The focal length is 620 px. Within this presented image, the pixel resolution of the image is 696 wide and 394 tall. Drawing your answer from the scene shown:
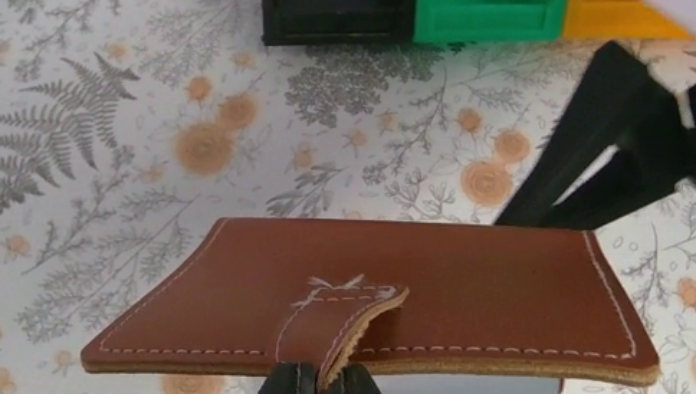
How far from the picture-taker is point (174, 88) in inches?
19.63

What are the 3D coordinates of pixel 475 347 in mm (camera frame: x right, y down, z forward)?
(21, 25, 108)

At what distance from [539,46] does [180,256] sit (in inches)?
13.75

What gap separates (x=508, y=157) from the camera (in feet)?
1.634

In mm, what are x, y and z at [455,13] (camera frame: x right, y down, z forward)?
(84, -146, 493)

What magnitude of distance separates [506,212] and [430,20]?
1.052 feet

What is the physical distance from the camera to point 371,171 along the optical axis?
0.483m

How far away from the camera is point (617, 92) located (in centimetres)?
19.0

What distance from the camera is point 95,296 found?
0.428 metres

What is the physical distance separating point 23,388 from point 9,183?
0.153 m

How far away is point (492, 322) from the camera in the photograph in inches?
4.50

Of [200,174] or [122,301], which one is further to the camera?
[200,174]

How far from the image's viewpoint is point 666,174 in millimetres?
216

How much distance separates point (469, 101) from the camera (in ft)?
1.692

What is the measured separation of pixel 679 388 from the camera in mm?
438

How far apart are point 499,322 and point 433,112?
1.337 feet

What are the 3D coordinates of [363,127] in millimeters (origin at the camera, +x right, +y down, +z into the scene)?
(11, -56, 498)

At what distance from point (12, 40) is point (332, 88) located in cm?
27.6

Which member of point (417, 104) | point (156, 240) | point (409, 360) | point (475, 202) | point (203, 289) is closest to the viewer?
point (409, 360)

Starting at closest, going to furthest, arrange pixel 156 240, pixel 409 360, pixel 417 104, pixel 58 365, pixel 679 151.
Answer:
pixel 409 360, pixel 679 151, pixel 58 365, pixel 156 240, pixel 417 104

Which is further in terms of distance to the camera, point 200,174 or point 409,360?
point 200,174

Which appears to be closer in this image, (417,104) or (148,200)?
(148,200)

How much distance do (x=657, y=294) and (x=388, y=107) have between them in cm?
24.2
